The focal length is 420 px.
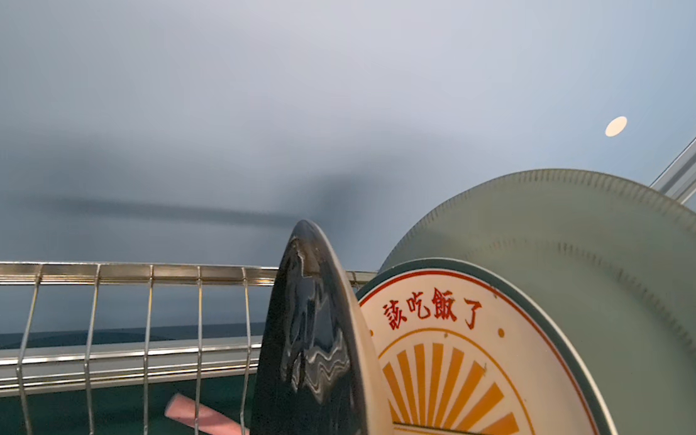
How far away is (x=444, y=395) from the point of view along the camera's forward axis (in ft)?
0.561

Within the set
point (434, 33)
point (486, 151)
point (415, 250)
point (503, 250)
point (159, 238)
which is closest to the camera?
point (503, 250)

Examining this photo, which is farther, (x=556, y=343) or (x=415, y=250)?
(x=415, y=250)

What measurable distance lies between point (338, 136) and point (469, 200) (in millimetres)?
192

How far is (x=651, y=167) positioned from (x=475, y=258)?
476mm

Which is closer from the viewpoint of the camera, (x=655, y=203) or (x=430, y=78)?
(x=655, y=203)

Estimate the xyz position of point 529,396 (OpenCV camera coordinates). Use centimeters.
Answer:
(6.4, 5.9, 14.0)

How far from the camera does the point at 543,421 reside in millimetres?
134

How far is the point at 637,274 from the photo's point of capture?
13.7 cm

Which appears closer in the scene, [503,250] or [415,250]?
[503,250]

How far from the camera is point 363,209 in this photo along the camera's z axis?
0.439 metres

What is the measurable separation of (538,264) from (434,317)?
0.160 feet

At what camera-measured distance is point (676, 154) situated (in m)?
0.519

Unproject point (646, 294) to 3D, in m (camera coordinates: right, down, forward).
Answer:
(0.102, 0.025, 0.134)

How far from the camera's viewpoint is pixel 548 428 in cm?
13.2

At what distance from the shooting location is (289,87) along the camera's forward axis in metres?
0.330

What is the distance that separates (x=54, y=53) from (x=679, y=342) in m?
0.347

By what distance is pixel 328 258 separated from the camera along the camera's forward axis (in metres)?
0.122

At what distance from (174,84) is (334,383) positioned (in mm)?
263

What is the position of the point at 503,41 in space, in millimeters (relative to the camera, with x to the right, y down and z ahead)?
(130, -134, 349)

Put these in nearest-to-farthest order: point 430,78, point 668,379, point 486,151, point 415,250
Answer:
point 668,379, point 415,250, point 430,78, point 486,151

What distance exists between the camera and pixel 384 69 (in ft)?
1.114

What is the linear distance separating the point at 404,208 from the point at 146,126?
0.821 feet
